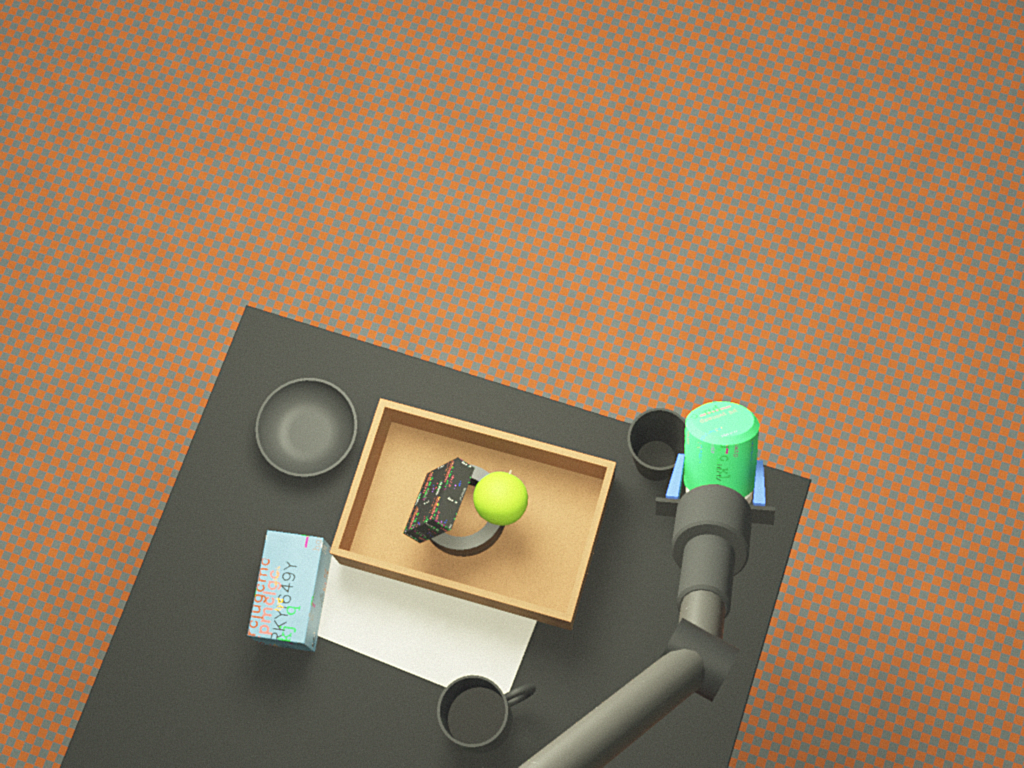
Using depth, how far is the mug at (478, 712) from the bowl at (306, 427)?
1: 2.4ft
2: 0.8ft
3: 1.4ft
3
Using depth, how far is the box at (290, 591) from pixel (566, 612)?
1: 1.1ft
2: 0.5ft
3: 0.3ft
1
Using depth, how far is pixel (890, 216) from pixel (410, 573)?
1: 1.9ft
2: 0.9ft
3: 0.4ft
4: 4.1ft
4
Using depth, how far is pixel (724, 39) from pixel (440, 569)?
1: 13.1ft
2: 7.5ft
3: 4.3ft
3
Using depth, how far is pixel (285, 403) from pixel (746, 463)?
1: 2.2ft
2: 1.3ft
1
